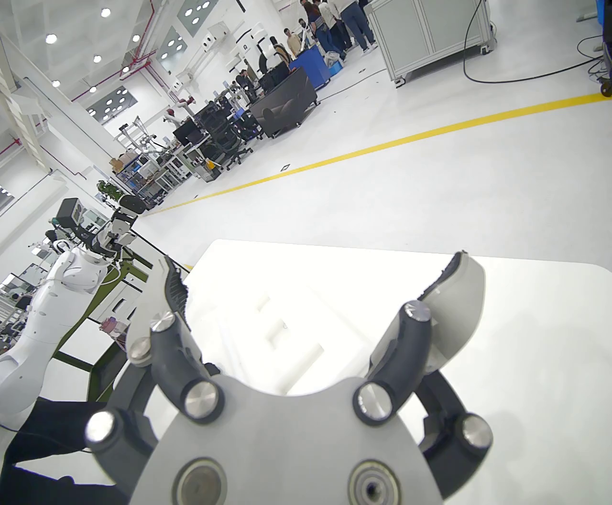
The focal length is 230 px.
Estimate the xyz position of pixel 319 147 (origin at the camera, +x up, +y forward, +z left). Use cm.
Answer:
(113.9, 265.8, -22.7)

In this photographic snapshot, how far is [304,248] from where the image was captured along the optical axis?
567mm

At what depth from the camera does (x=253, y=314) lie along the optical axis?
48.4 centimetres

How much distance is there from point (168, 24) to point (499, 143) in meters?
7.674

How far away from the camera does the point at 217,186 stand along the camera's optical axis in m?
4.083

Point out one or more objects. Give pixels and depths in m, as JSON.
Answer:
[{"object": "tray", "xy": [307, 354], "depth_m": 0.359}]

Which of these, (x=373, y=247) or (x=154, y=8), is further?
(x=154, y=8)

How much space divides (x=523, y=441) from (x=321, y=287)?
32.3 cm

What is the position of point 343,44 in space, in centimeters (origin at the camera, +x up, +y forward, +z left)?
(442.5, 480.2, -96.8)

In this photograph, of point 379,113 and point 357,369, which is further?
point 379,113

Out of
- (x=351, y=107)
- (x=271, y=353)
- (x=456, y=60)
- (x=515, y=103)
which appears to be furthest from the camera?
(x=351, y=107)

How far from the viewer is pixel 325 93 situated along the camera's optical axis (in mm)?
4098

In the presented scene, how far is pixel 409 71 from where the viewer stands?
2.302m

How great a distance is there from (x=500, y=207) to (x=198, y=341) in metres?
1.314

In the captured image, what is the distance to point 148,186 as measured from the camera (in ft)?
18.763

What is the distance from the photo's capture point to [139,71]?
19.563 ft

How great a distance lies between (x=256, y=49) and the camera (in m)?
3.935

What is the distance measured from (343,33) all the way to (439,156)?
520.6 cm
